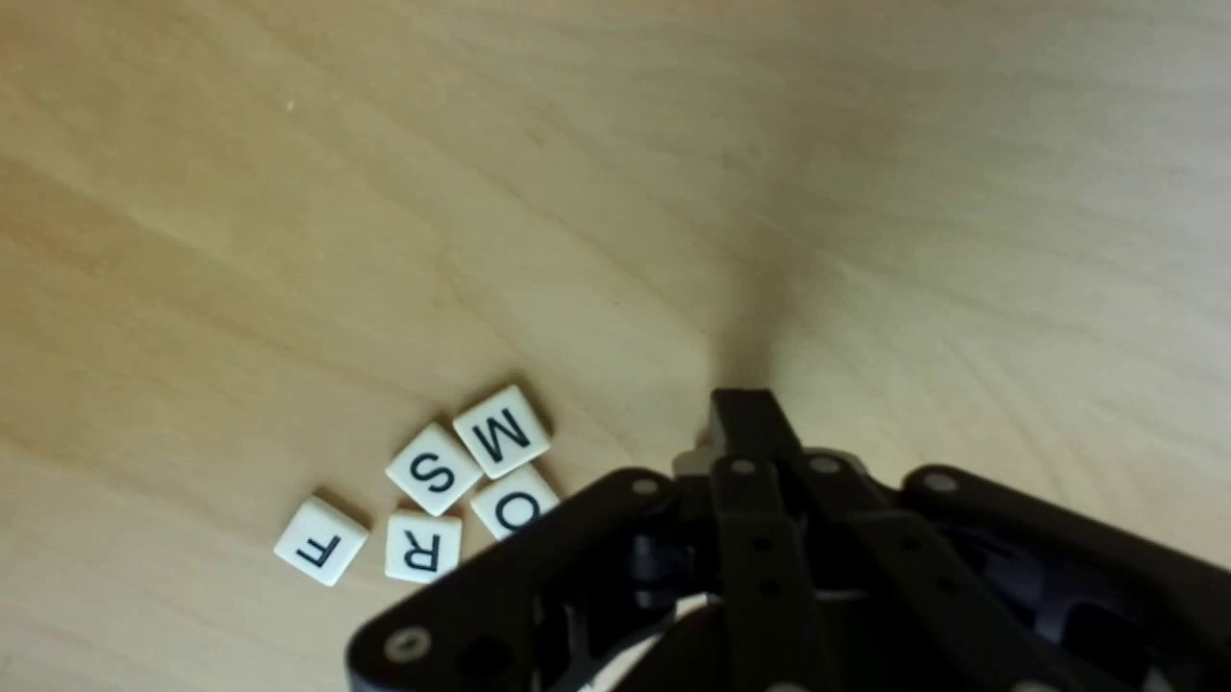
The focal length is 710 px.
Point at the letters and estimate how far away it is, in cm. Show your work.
Location: (436, 472)
Edges: (408, 443), (459, 498)
Apparent span = sqrt((459 - 408)^2 + (498 - 443)^2) = 75 px
Real span: about 1.9 cm
Distance from the camera = focal length * real span / apparent span = 710 * 1.9 / 75 = 18.0 cm
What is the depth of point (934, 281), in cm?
16.3
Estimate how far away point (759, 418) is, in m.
0.151
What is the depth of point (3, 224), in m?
0.168
